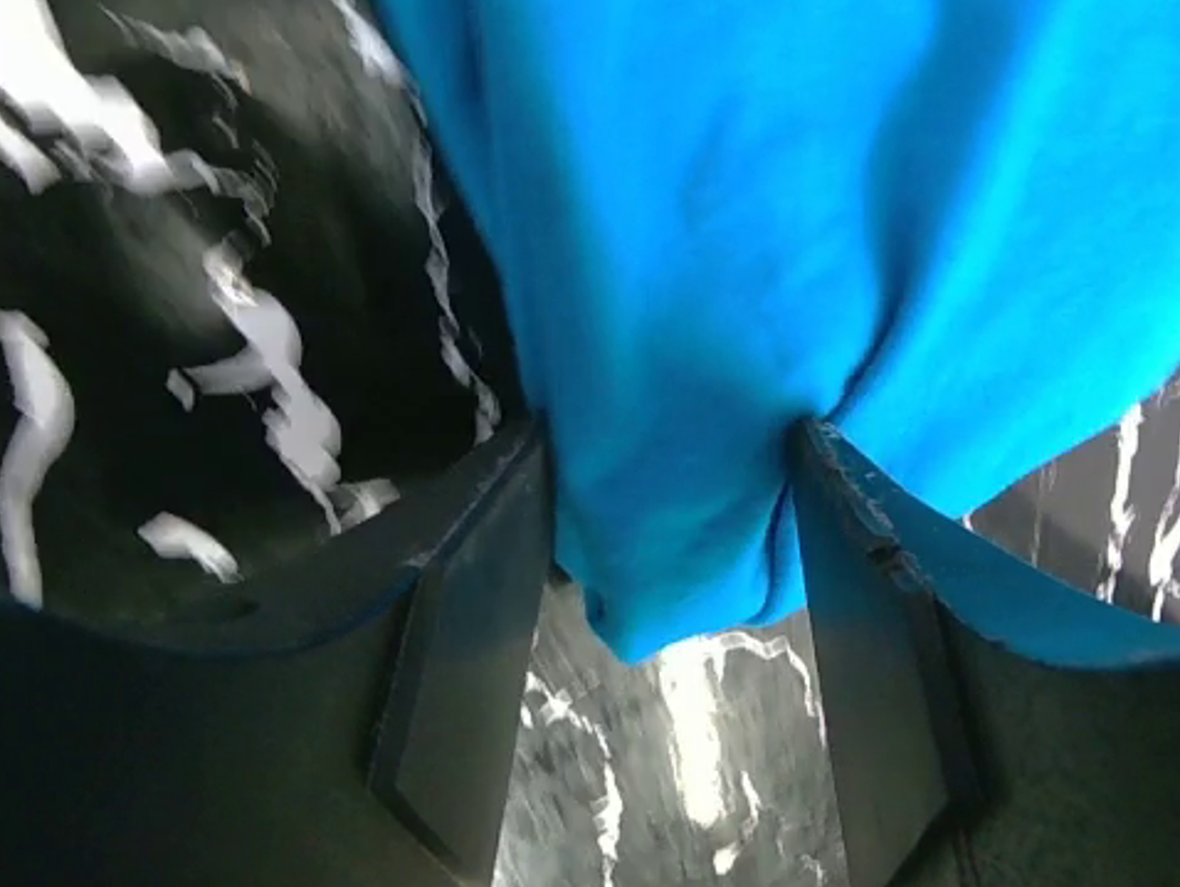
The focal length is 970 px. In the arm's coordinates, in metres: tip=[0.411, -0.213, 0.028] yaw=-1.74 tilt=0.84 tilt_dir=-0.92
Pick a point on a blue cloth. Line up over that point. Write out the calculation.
Blue cloth: at (899, 80)
Where the gripper would land: (667, 450)
Gap right in the picture: about 0.038 m
Gap up in the picture: about 0.056 m
Picture right, in the arm's axes = (cos(yaw), sin(yaw)) = (cos(-1.74), sin(-1.74)) = (-0.168, -0.986)
Picture up, in the arm's axes = (-sin(yaw), cos(yaw)) = (0.986, -0.168)
Move = gap right * picture right + gap up * picture up = 0.038 * (-0.168, -0.986) + 0.056 * (0.986, -0.168) = (0.049, -0.047) m
New position = tip + move = (0.411, -0.213) + (0.049, -0.047) = (0.460, -0.260) m
Distance to move = sqrt(0.049^2 + (-0.047)^2) = 0.068 m
Lined up to begin with (within 0.02 m)? 0.068 >= 0.02, so no
